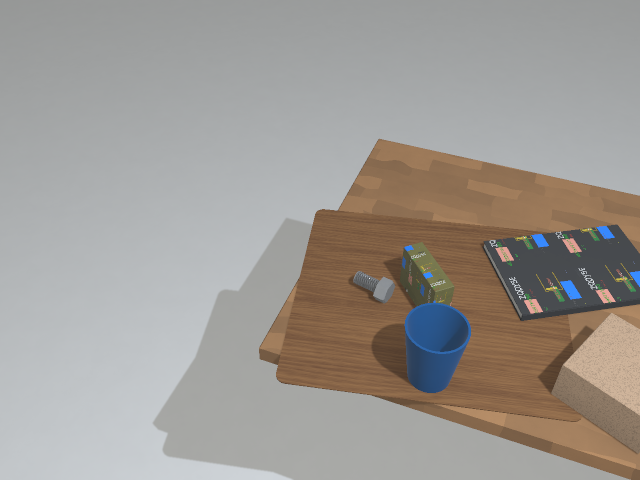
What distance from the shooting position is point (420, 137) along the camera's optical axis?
2.529 meters

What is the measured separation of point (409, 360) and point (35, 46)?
281.8 centimetres

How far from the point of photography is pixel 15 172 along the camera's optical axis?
7.735 feet

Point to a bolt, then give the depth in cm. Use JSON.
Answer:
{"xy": [376, 286], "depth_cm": 94.1}

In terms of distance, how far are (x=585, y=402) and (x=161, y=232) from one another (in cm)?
157.2

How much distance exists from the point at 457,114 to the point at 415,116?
16.7cm

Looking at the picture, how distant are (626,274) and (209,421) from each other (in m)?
1.040

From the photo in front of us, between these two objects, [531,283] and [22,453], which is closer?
[531,283]

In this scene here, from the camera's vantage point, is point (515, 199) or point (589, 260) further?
point (515, 199)

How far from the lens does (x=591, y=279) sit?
0.975 m

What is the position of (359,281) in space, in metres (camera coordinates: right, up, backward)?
(0.056, -0.059, -0.963)

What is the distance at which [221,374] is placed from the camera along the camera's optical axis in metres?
1.733

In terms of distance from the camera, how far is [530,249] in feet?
3.350

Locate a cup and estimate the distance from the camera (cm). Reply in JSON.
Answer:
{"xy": [438, 336], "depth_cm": 85.6}

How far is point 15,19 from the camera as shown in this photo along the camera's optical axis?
325.1 centimetres

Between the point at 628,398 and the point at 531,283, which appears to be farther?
the point at 531,283

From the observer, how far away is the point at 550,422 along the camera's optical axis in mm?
818

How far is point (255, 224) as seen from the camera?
2162 mm

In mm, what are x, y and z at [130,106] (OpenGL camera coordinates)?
(-753, 530, -2679)
